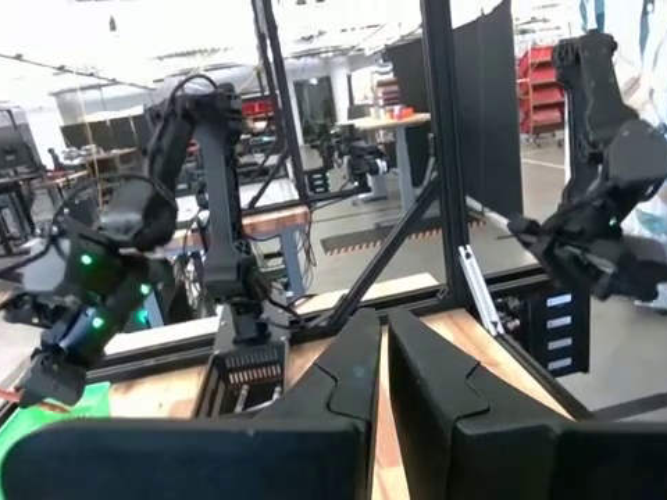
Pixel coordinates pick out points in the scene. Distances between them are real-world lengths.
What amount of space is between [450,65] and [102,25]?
5013mm

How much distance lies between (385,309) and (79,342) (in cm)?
47.2

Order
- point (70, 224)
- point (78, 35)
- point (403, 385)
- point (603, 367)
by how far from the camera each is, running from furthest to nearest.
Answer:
1. point (78, 35)
2. point (603, 367)
3. point (70, 224)
4. point (403, 385)

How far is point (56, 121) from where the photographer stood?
4.767 m

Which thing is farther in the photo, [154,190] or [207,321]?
[207,321]

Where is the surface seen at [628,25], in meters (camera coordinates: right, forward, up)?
(1.378, 2.050, 1.046)

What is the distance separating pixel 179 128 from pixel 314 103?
458.0 centimetres

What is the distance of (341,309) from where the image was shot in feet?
2.449

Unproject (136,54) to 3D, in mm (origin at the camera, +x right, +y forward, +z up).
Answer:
(-2035, 4706, 2024)

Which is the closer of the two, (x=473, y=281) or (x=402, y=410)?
(x=402, y=410)

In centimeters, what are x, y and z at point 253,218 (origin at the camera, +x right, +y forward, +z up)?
(-30.4, 173.9, 11.9)

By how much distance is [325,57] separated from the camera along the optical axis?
190.05 inches

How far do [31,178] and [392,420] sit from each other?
5.468 m

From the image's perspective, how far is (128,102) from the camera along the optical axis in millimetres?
4878

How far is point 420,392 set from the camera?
0.241 ft

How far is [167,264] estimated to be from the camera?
0.549 metres

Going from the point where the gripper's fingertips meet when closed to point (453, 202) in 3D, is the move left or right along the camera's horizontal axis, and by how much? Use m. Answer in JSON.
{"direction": "right", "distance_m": 0.179}

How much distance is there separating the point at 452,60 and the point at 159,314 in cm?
151.0

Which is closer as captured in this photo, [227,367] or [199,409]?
[199,409]

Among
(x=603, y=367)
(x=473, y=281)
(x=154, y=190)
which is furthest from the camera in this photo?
(x=603, y=367)

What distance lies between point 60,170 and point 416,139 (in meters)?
3.788

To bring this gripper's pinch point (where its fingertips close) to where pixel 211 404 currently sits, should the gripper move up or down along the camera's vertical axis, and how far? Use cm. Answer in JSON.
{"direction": "down", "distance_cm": 17.9}

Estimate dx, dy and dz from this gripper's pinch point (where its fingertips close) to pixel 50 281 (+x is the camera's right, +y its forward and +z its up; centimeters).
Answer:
(-28.2, 32.3, -1.0)

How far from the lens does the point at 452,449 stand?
61 mm

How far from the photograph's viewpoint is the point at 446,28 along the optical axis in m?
0.641

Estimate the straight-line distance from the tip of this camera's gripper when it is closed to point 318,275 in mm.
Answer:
3158

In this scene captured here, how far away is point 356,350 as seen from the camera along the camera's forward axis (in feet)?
0.260
